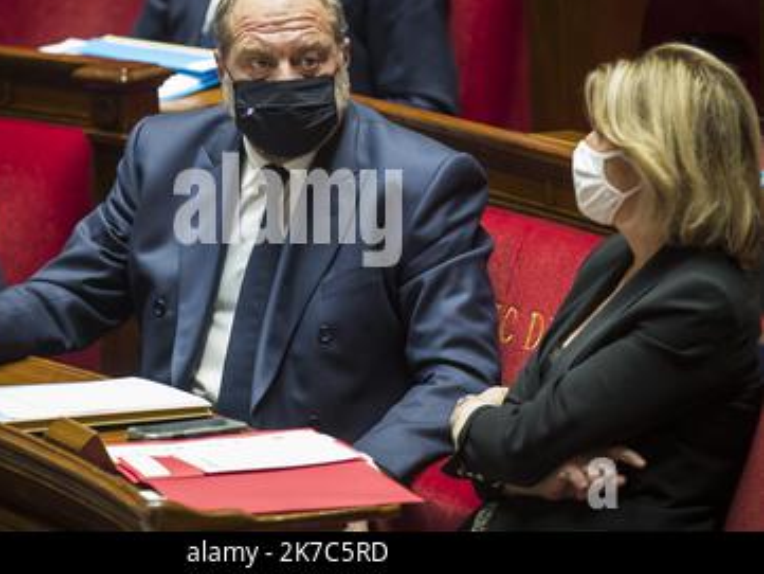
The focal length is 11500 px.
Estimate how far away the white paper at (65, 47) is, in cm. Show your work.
Edges: (39, 47), (83, 48)
True span ≈ 5.4 cm
Apparent span = sqrt((83 - 39)^2 + (48 - 47)^2) = 44 px
Depth = focal length * true span / apparent span = 11500 * 5.4 / 44 = 1411.4 cm
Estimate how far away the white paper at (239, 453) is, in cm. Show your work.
Edges: (114, 463), (346, 444)
True span ≈ 25.7 cm
Apparent span = sqrt((346 - 114)^2 + (463 - 444)^2) = 233 px
Depth = focal length * true span / apparent span = 11500 * 25.7 / 233 = 1268.5 cm
